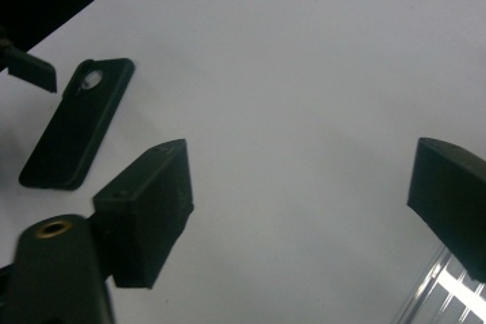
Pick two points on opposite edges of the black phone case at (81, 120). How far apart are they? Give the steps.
Actual size ~ 16.2 cm
Edge pixels: (46, 187), (114, 59)
Apparent size = sqrt((114 - 46)**2 + (187 - 59)**2) = 145 px
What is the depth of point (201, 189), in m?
0.24
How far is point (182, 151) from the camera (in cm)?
9.4
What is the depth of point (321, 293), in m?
0.19
